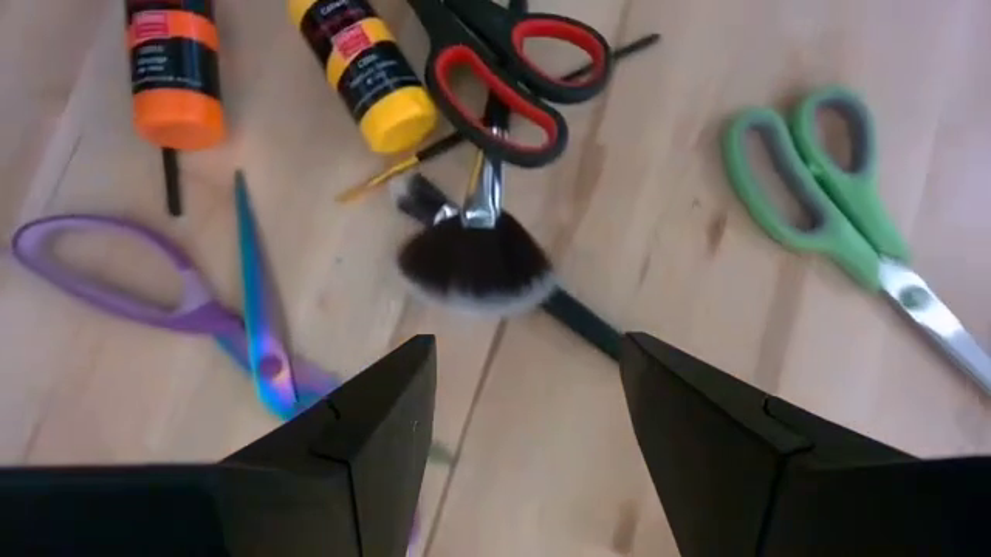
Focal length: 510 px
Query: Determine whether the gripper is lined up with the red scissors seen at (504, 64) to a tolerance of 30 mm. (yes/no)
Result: No.
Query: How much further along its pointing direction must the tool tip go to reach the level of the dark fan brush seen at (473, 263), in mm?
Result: 107 mm more.
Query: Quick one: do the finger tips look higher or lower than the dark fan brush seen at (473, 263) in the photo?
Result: In the photo, the finger tips appear lower than the dark fan brush seen at (473, 263).
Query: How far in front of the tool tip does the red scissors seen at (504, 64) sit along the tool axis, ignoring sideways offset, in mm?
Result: That'd be 141 mm.
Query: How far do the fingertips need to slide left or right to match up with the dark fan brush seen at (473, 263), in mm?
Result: Best guess: 20 mm left.
